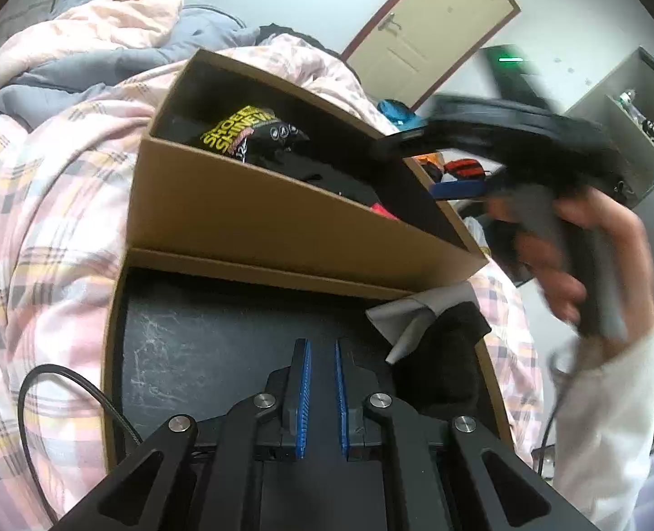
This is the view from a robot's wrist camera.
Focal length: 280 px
distance camera the point at x=375, y=429
[m] Just the number.
=> 0.066
Okay, how far behind the point at x=507, y=158 does the point at x=446, y=190 sit? [m] Just the number.
=> 0.114
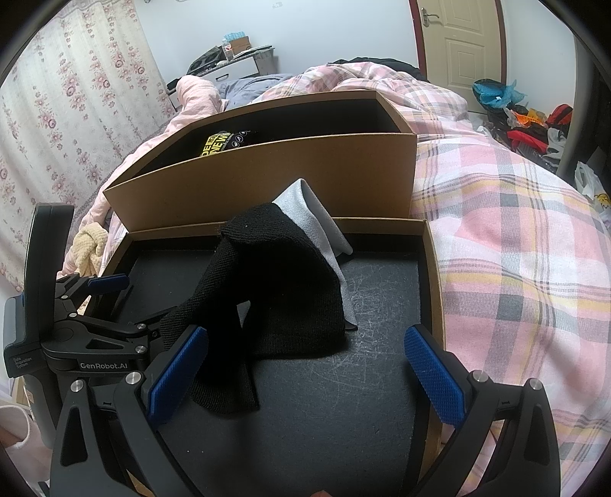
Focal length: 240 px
distance camera the point at x=226, y=218
[m] Just the number.
=> 0.209
Okay, how far behind the point at x=161, y=214 does the point at x=208, y=130 sit? [m] Just the number.
=> 0.111
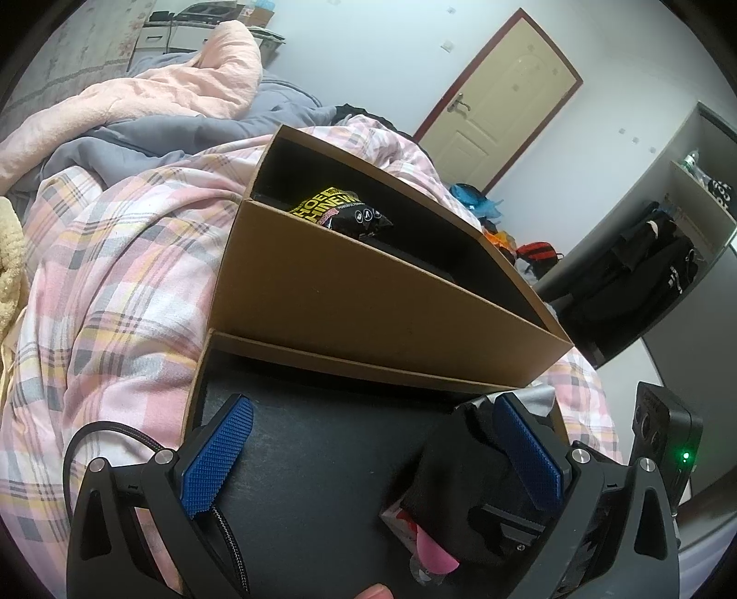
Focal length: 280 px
distance camera the point at x=420, y=308
[m] Just the number.
=> 0.136
Okay, how far behind the point at x=269, y=112 does the point at x=473, y=175 sit? [m] Just the number.
=> 1.955
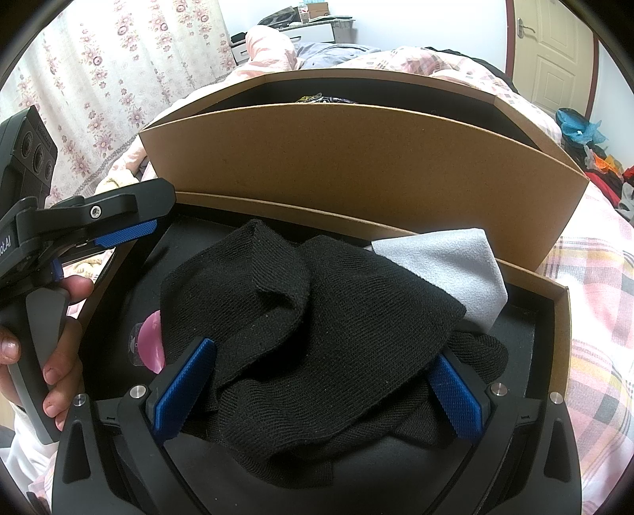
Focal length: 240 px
distance camera the point at x=256, y=65
[m] Just the number.
=> 0.384
